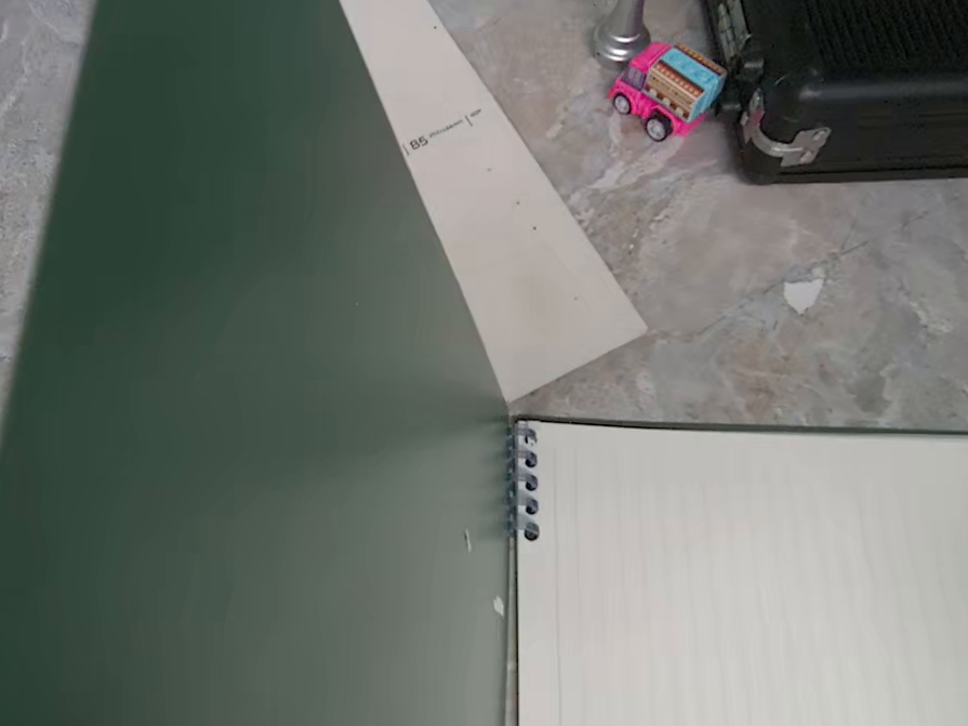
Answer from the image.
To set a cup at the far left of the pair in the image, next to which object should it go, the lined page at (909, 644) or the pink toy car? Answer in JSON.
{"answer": "the pink toy car"}
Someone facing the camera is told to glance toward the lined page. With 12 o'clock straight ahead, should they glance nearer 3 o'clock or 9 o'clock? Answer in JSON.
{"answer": "9 o'clock"}
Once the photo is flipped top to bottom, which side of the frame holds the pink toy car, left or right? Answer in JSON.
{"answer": "right"}
